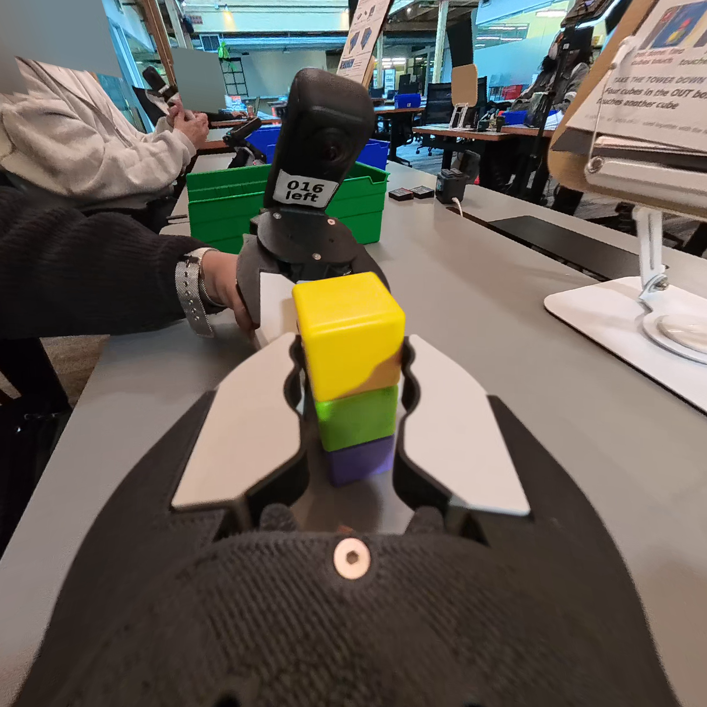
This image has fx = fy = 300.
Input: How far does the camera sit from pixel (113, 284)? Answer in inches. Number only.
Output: 10.6
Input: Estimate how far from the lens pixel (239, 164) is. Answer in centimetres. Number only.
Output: 88.6
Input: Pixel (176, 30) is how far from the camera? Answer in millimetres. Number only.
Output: 4715
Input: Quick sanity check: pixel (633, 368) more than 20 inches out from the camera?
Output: No.
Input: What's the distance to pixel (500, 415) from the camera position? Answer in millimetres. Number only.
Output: 86
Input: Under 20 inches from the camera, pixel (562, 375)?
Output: Yes.
